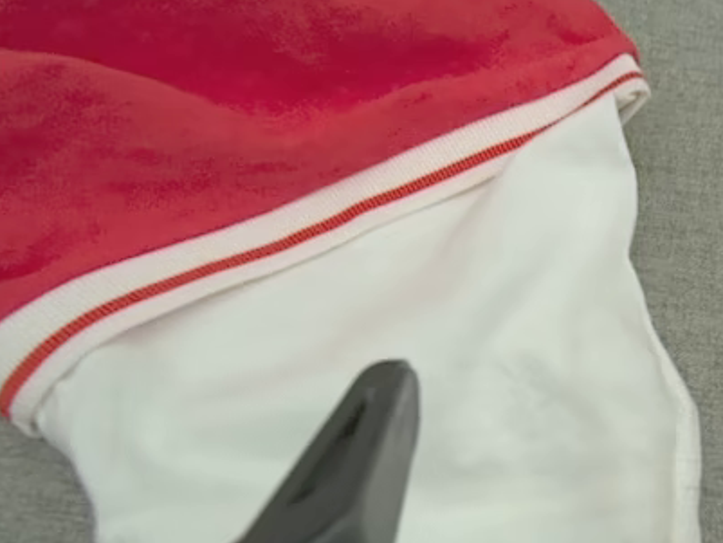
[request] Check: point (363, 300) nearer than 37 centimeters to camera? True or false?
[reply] true
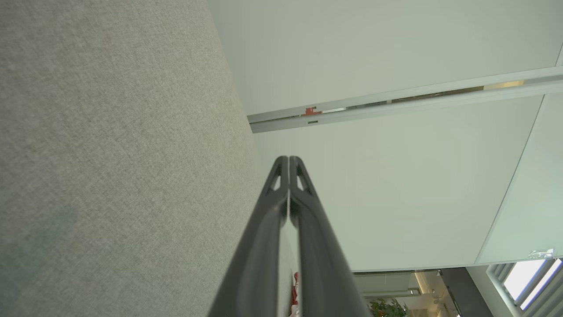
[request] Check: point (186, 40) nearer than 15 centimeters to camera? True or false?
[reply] false
